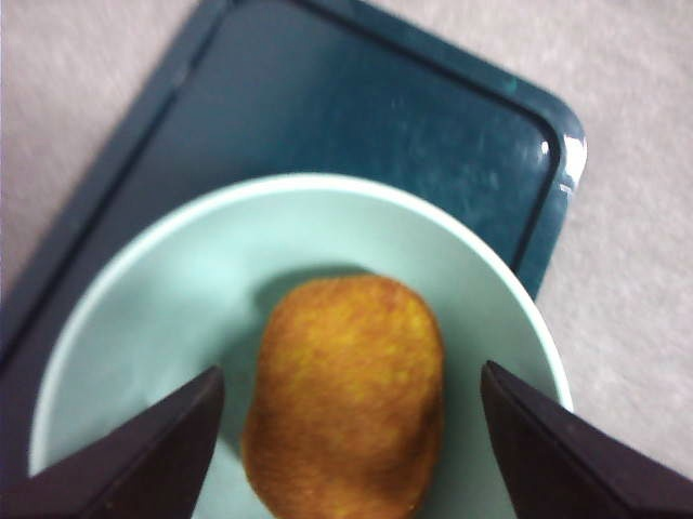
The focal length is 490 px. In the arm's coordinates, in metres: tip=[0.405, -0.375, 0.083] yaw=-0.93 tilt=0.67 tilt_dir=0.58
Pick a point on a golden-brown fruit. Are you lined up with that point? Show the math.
Golden-brown fruit: pixel (347, 395)
Spot straight below the gripper: (358, 378)
Error right in the picture: about -0.004 m
Error up in the picture: about -0.005 m
Picture right, in the arm's axes = (cos(yaw), sin(yaw)) = (cos(-0.93), sin(-0.93)) = (0.598, -0.802)
Picture up, in the arm's axes = (-sin(yaw), cos(yaw)) = (0.802, 0.598)
Move = error right * picture right + error up * picture up = -0.004 * (0.598, -0.802) + (-0.005) * (0.802, 0.598) = (-0.006, 0.000) m
Goal = tip + move = (0.405, -0.375) + (-0.006, 0.000) = (0.399, -0.375) m
Distance to move = sqrt((-0.006)^2 + 0.000^2) = 0.006 m
Lined up (within 0.02 m)? 0.006 < 0.02, so yes
